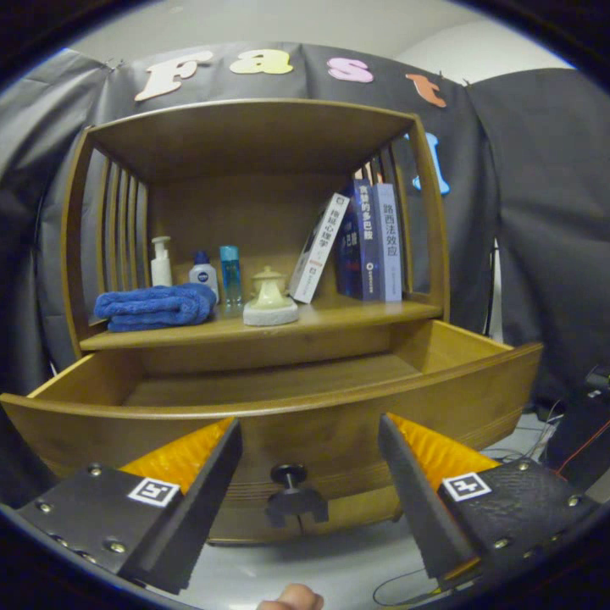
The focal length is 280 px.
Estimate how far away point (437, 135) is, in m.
0.777
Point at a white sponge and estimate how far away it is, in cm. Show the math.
Pixel: (257, 316)
Edges: (243, 315), (297, 312)
Size in pixels = sqrt((297 - 243)^2 + (315 - 312)^2) = 54 px
Real size ≈ 6.9 cm
Depth = focal length * real size / size in pixels = 280 * 6.9 / 54 = 35.8 cm
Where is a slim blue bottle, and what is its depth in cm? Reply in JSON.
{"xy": [227, 252], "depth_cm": 54.9}
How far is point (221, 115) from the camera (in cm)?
31.1
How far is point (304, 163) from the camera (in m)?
0.566
